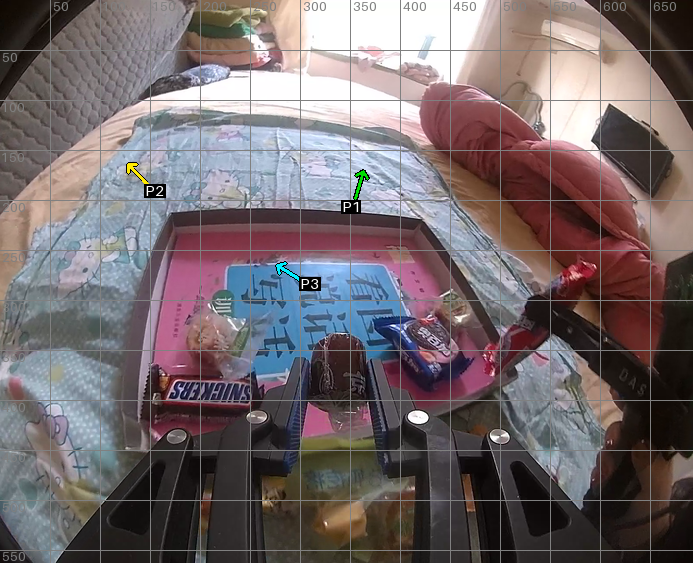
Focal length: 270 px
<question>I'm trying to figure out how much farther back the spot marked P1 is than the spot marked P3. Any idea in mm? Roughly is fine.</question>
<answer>201</answer>
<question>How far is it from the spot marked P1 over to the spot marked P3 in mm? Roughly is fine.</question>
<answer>287</answer>
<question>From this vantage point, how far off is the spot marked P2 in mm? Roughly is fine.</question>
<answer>307</answer>
